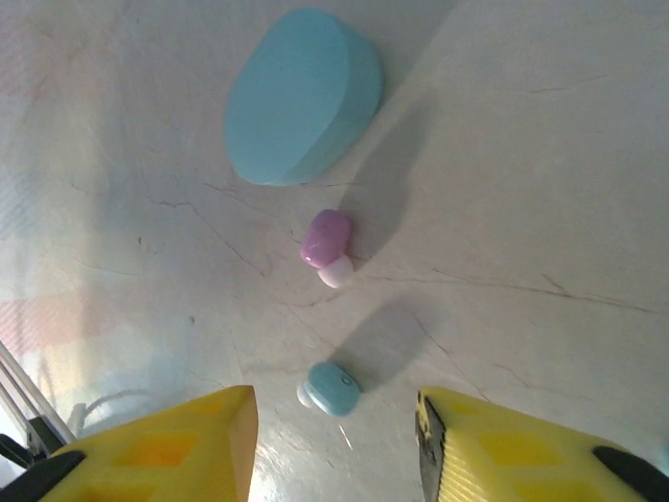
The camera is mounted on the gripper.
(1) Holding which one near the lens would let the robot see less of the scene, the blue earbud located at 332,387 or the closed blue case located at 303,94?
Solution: the closed blue case
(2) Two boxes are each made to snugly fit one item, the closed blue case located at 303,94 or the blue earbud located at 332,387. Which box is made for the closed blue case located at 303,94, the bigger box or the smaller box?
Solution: the bigger box
